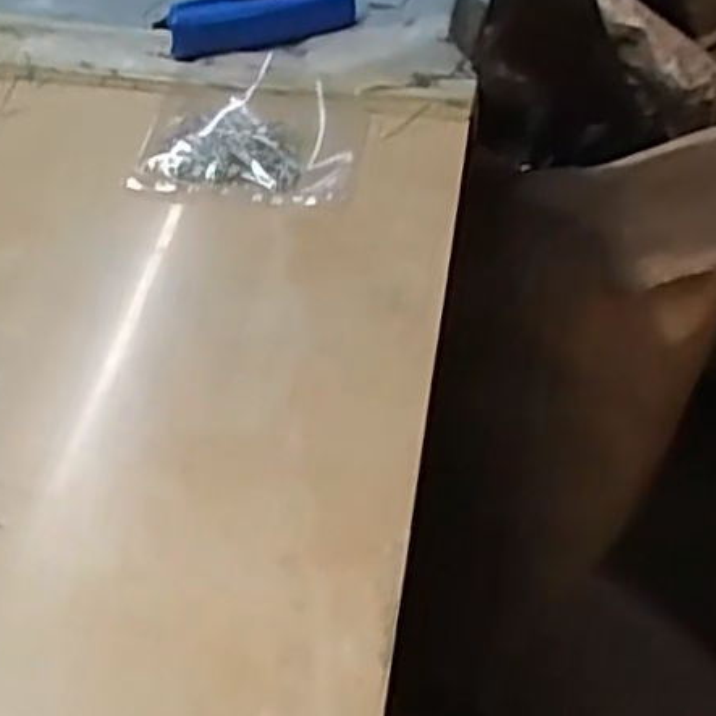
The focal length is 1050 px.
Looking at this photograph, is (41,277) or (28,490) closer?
(28,490)

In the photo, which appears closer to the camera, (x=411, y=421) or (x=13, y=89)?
(x=411, y=421)

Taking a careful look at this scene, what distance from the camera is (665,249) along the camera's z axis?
796mm

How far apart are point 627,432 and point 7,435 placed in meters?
0.61

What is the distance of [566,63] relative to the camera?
92.8 cm

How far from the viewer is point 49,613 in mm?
327

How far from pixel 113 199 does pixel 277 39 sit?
0.456ft

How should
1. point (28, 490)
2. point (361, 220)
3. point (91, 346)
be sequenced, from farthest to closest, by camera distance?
point (361, 220) > point (91, 346) > point (28, 490)

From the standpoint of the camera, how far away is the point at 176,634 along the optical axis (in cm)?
32.4

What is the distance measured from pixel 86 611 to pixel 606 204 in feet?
1.73

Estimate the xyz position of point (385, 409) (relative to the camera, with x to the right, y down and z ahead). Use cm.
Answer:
(1.0, 1.9, 38.8)

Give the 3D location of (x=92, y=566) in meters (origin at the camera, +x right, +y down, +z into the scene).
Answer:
(-0.086, 0.067, 0.339)

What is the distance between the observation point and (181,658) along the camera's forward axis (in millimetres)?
319

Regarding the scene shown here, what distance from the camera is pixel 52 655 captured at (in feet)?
1.04

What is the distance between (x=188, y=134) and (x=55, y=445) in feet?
0.56

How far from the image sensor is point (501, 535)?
2.838 ft

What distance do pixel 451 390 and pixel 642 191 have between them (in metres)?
0.20

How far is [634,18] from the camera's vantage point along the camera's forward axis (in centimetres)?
85.4

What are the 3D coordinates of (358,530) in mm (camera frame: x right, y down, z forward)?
(0, 57, 352)

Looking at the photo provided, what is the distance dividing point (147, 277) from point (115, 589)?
14.0 cm

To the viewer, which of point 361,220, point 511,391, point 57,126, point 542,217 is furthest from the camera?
point 511,391

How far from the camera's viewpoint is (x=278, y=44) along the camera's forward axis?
53.8 centimetres

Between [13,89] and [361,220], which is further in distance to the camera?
[13,89]
